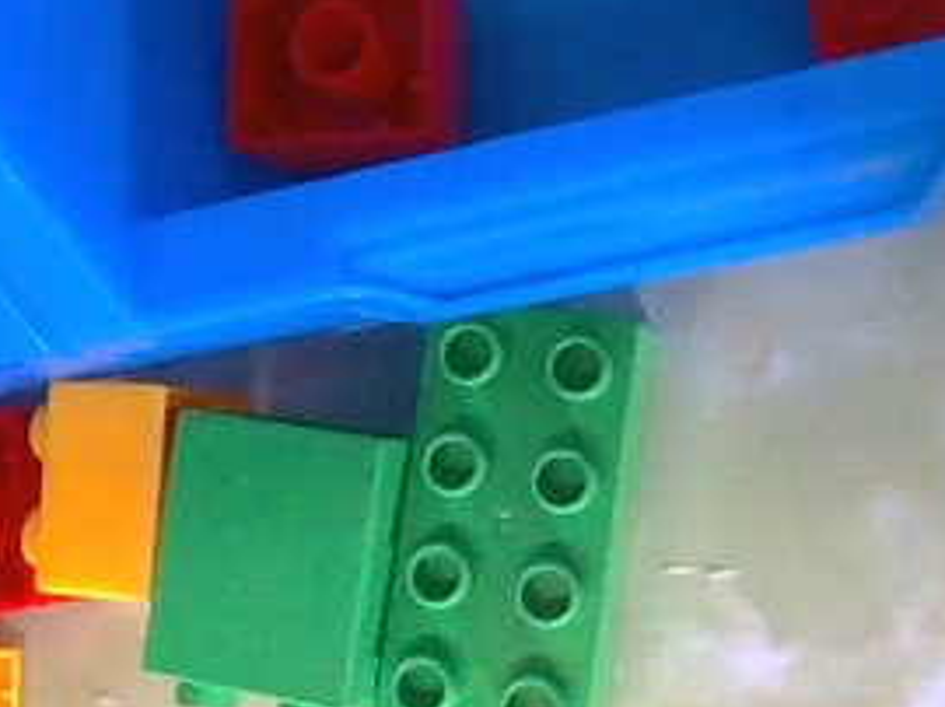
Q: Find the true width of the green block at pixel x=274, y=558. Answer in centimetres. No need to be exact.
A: 3
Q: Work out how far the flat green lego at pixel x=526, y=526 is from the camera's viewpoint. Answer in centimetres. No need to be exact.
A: 20
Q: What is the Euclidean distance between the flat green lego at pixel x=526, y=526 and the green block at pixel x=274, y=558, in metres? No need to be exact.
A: 0.04
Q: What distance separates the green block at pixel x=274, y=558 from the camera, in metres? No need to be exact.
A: 0.19
